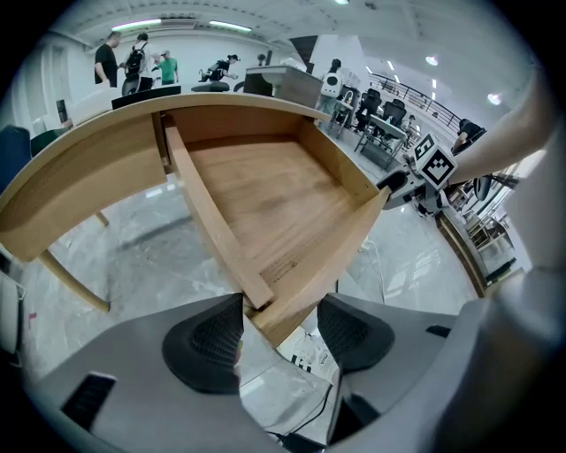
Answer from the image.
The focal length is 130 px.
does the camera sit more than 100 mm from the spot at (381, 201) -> yes
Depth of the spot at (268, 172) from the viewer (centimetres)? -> about 23.9 cm
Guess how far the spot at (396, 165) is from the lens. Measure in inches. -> about 77.2 in
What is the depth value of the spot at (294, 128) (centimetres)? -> about 33.1 cm
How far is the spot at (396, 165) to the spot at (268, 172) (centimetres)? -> about 304.0 cm
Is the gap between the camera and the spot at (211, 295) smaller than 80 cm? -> yes
